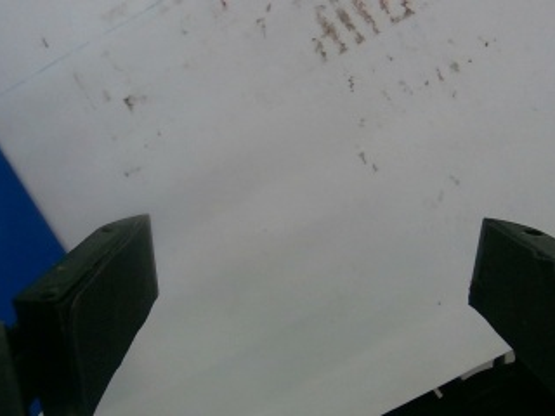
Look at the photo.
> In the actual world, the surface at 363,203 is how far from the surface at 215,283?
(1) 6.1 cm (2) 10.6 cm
(2) 10.6 cm
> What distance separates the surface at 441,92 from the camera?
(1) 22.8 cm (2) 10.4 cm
(1) 22.8 cm
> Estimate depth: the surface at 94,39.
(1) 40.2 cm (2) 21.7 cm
(2) 21.7 cm
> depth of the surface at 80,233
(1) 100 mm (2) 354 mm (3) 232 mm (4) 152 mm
(3) 232 mm
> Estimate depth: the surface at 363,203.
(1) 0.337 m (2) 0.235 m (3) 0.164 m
(2) 0.235 m
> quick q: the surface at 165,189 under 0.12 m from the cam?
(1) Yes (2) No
(2) No
